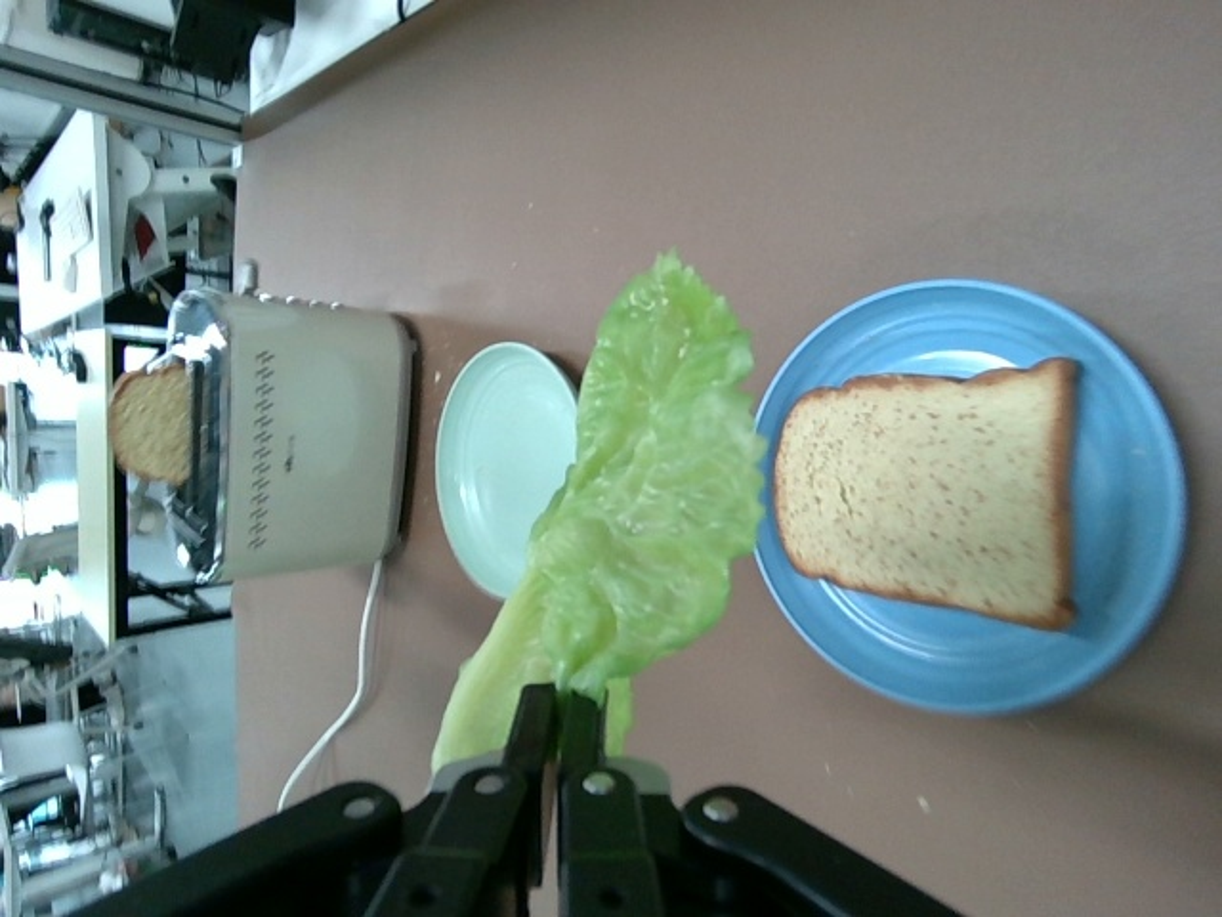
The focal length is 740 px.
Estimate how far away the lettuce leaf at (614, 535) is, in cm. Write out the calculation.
True size ~ 4.1 cm
Edge pixels: (546, 508), (729, 581)
Apparent size = sqrt((729 - 546)**2 + (581 - 508)**2) = 197 px
Depth = focal length * true size / apparent size = 740 * 4.1 / 197 = 15.4 cm
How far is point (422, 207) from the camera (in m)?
0.70
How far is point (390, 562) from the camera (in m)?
0.76
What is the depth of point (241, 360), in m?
0.59
